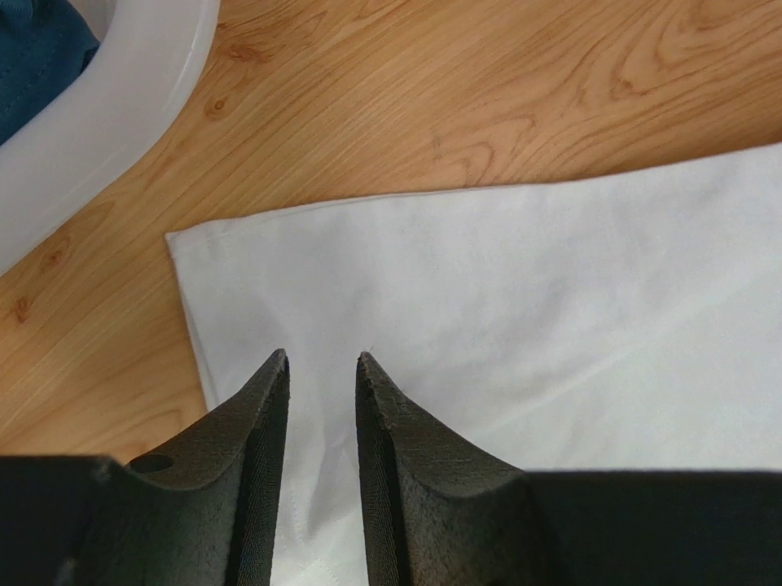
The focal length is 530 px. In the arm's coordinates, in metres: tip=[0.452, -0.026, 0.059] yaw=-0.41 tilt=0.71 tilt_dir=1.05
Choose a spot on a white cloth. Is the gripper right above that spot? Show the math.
White cloth: at (597, 314)
Going straight down, the gripper lands at: (310, 328)
Error right in the image ≈ 0.114 m
Error up in the image ≈ 0.003 m
Image right, in the arm's axes = (cos(yaw), sin(yaw)) = (cos(-0.41), sin(-0.41)) = (0.917, -0.399)
Image up, in the arm's axes = (-sin(yaw), cos(yaw)) = (0.399, 0.917)
Move = error right · image right + error up · image up = 0.114 · (0.917, -0.399) + 0.003 · (0.399, 0.917) = (0.106, -0.043) m
Goal = tip + move = (0.452, -0.026) + (0.106, -0.043) = (0.558, -0.069) m
Length of the move = √(0.106² + (-0.043)²) = 0.114 m
Lined up (within 0.02 m)? 0.114 ≥ 0.02, so no
